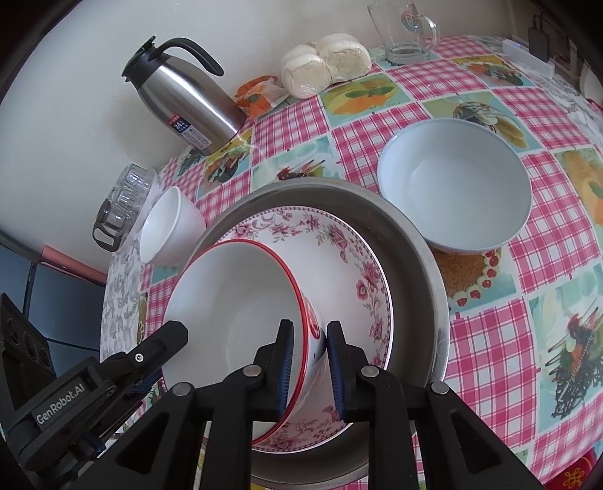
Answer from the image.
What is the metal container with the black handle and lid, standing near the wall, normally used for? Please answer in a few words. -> Keeping drinks hot or cold
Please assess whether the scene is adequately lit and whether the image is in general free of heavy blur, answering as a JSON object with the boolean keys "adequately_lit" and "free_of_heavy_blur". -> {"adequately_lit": true, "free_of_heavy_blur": true}
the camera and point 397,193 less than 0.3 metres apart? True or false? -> true
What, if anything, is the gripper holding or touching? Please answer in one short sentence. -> The gripper appears to be grasping the rim of a white bowl with a red edge.
